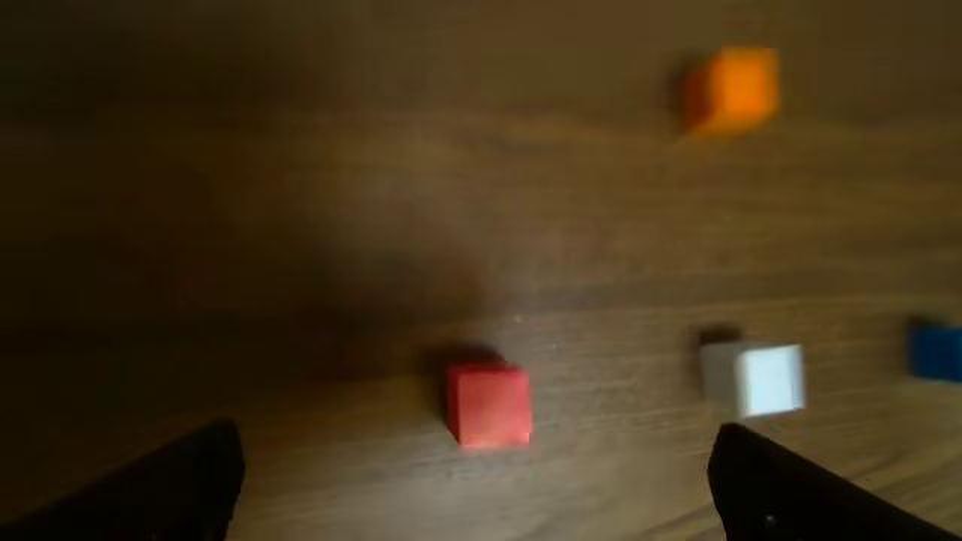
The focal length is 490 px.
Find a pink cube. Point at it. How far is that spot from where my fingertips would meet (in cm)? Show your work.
Where the fingertips would meet: pixel (471, 452), depth ≈ 9.6 cm
Pink cube: pixel (489, 404), depth ≈ 17.6 cm
Ahead = object depth - fingertip depth = 17.6 - 9.6 = 8.0 cm
Right of the fingertips ≈ 0.7 cm
Down from the fingertips ≈ 1.2 cm
Total distance = sqrt(ahead^2 + right^2 + down^2) = sqrt(8.0^2 + 0.7^2 + 1.2^2) = 8.1 cm
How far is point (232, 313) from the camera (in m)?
0.18
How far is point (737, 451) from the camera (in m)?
0.09
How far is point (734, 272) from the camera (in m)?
0.23
